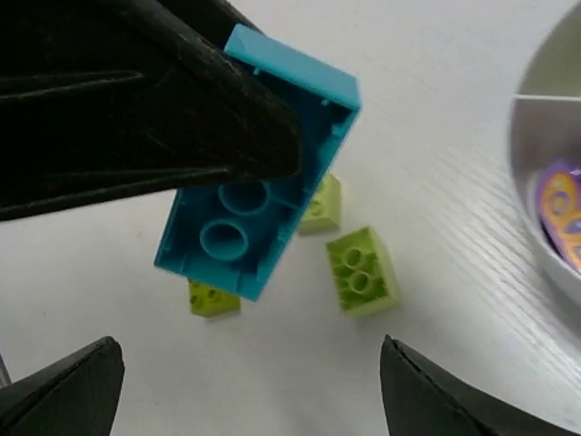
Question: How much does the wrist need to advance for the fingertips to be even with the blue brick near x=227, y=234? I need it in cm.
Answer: Approx. 2.0 cm

